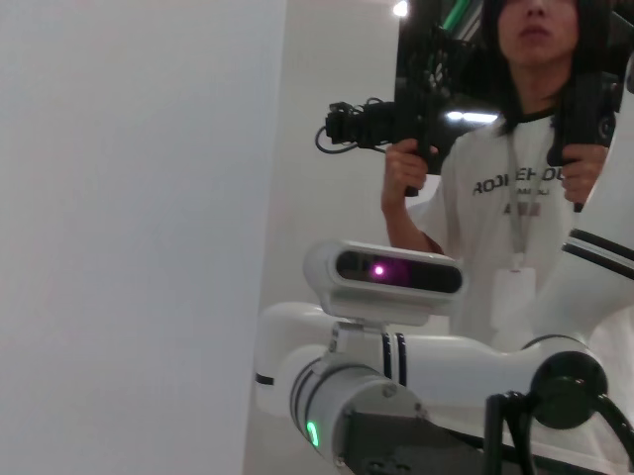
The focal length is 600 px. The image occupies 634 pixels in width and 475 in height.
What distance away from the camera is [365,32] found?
154.6 centimetres

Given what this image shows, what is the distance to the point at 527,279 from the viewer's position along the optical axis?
1.045 metres

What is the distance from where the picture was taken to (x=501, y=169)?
43.53 inches

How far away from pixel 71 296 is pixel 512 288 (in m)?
0.716

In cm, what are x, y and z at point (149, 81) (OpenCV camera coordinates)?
(-21.7, -21.3, 81.6)

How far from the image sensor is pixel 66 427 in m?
0.738

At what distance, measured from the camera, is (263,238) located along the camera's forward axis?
81.3 cm

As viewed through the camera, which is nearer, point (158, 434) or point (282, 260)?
point (158, 434)

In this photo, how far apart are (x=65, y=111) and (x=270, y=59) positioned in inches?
11.13

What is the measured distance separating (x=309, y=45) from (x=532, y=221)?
77.8cm

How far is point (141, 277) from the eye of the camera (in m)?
0.777

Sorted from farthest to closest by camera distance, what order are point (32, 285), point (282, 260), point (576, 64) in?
point (282, 260), point (576, 64), point (32, 285)

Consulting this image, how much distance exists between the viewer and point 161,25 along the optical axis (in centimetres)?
83.1

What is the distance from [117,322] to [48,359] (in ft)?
0.297

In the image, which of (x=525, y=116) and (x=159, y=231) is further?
(x=525, y=116)

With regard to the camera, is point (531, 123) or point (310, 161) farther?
point (310, 161)

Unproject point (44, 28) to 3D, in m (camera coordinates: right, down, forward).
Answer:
(-0.350, -0.279, 0.802)

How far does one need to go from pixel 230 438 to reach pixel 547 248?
61.4 centimetres

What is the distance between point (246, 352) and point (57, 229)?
0.285 m

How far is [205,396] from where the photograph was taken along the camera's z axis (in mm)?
773

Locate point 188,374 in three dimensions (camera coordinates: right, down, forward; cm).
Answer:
(-15.5, 17.2, 77.2)

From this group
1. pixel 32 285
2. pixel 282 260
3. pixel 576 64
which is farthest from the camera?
pixel 282 260

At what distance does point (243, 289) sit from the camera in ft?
2.621
